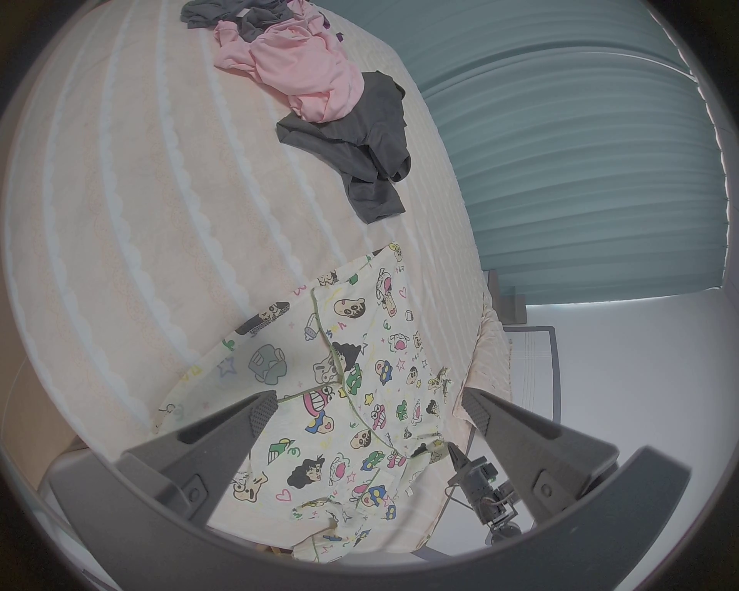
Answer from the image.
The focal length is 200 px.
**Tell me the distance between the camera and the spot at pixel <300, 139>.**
9.4 inches

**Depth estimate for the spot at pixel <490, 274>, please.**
58.2 inches

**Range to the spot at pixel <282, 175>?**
9.1 inches

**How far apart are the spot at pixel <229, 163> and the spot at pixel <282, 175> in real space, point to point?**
2.8 inches

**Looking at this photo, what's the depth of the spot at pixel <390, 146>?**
12.4 inches

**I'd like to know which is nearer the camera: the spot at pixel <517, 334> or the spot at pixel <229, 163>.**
The spot at pixel <229, 163>

